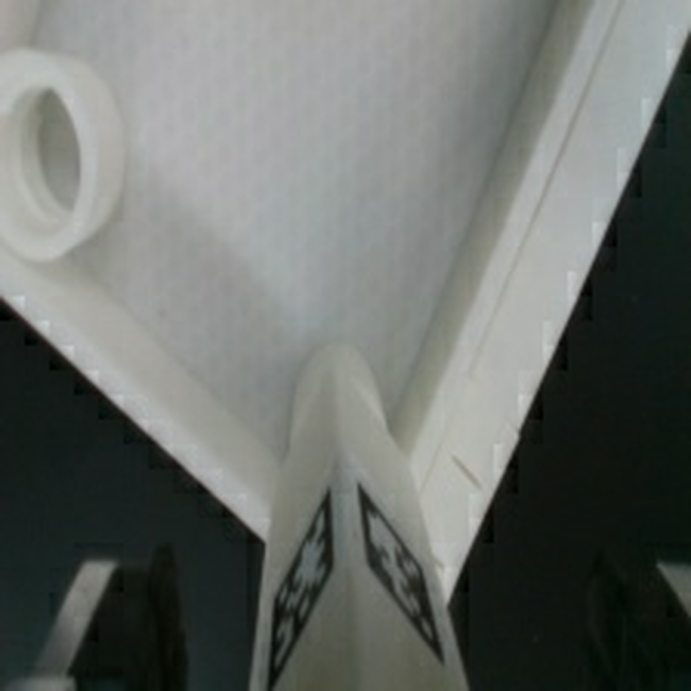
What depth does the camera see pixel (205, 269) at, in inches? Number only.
6.7
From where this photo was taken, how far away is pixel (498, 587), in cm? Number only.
20.2
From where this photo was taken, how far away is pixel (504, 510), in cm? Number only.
19.7
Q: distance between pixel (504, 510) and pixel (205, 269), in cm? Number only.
12.7
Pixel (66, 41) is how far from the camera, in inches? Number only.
6.1
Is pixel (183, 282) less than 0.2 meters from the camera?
yes
